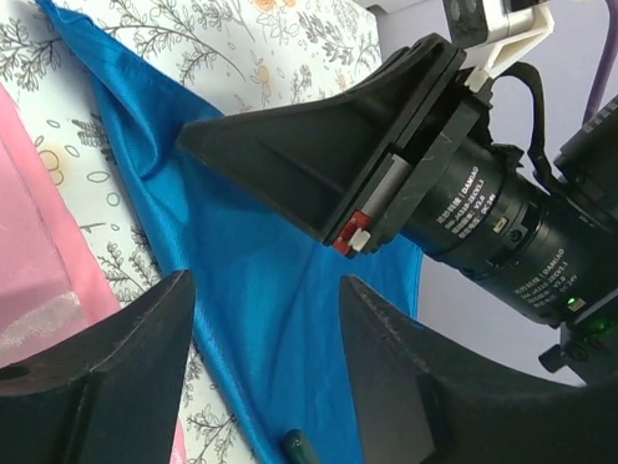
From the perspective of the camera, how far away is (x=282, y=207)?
0.217 m

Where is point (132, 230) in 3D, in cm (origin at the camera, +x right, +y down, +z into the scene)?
(-7.7, -0.1, 20.7)

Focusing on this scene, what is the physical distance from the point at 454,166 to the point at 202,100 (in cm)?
12.3

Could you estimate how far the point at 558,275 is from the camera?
23.3 cm

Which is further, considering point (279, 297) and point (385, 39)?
point (385, 39)

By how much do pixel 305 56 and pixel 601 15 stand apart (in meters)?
0.330

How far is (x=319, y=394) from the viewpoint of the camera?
34.4cm

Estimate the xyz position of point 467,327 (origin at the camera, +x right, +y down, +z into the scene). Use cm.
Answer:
(18.5, 11.2, 59.0)

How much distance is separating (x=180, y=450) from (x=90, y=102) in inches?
5.96

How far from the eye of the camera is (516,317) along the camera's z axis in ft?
1.864

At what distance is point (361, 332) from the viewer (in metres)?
0.120

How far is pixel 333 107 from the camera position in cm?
21.1

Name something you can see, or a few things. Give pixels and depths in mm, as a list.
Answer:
- napkin [148,160]: 208 mm

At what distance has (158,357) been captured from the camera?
10.7 cm

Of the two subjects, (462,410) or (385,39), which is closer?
(462,410)

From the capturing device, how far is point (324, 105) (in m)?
0.211

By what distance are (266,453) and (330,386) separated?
0.097 meters
